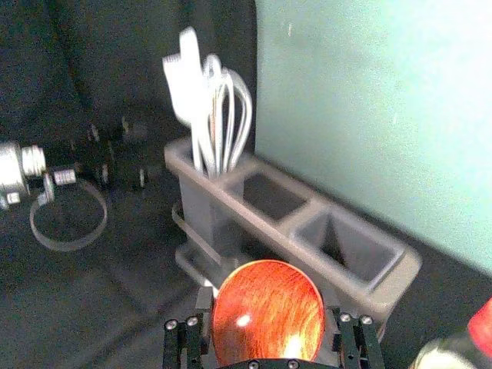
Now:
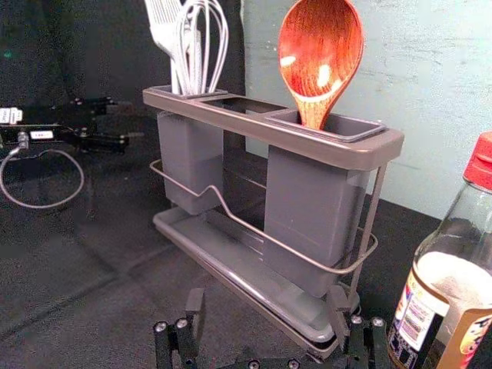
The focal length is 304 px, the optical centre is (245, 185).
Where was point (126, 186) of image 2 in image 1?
[144, 204]
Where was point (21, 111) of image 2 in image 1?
[42, 154]
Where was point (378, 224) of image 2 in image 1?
hidden
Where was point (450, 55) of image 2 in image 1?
[479, 61]
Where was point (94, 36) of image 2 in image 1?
[99, 19]
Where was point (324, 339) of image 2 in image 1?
out of view
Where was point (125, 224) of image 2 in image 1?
[148, 255]
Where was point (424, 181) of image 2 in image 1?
[433, 183]
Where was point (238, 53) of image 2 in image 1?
[251, 31]
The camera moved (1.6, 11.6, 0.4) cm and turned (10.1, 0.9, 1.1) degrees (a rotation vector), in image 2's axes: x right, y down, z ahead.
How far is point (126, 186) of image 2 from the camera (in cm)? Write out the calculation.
Match in image 1: (144, 204)
Lens distortion: small
Without the rotation = (144, 204) rotated by (-10.1, -0.9, -1.1) degrees = (137, 261)
Disparity in y = 261 - 186 = 75 px
Pixels from centre = 261 - 185 = 76 px
Depth = (focal length * move down - pixels from centre * move ahead) / disparity = (304 * 11.6 - 76 * 0.4) / 75 = (3526.4 - 30.4) / 75 = 3496 / 75 = 46.6 cm
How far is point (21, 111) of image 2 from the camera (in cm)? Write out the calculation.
Match in image 1: (42, 154)
Lens distortion: small
Without the rotation = (42, 154) rotated by (-10.1, -0.9, -1.1) degrees = (35, 212)
Disparity in y = 212 - 111 = 101 px
Pixels from centre = 212 - 185 = 27 px
Depth = (focal length * move down - pixels from centre * move ahead) / disparity = (304 * 11.6 - 27 * 0.4) / 101 = (3526.4 - 10.8) / 101 = 3515.6 / 101 = 34.8 cm
